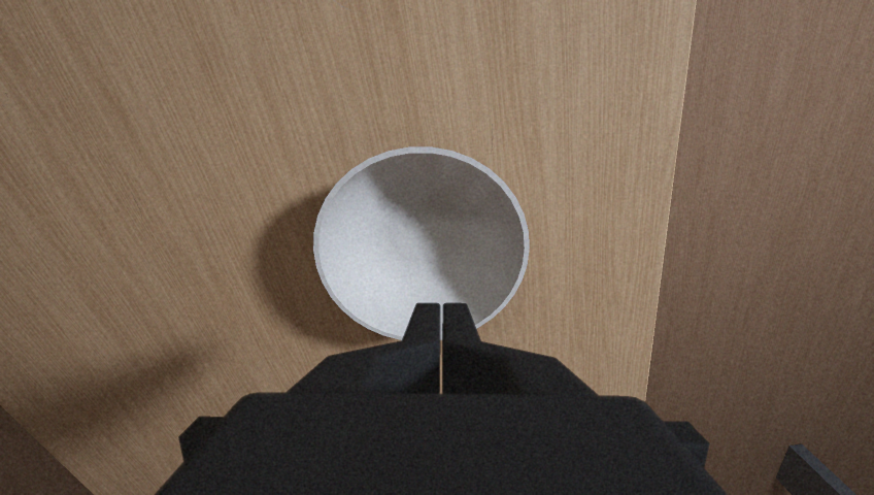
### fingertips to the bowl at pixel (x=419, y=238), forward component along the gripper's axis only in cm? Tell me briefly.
12.6 cm ahead.

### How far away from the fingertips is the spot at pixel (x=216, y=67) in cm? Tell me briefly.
I estimate 19.9 cm.

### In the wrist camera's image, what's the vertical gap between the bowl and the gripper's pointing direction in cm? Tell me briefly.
Estimate: 0.6 cm up.

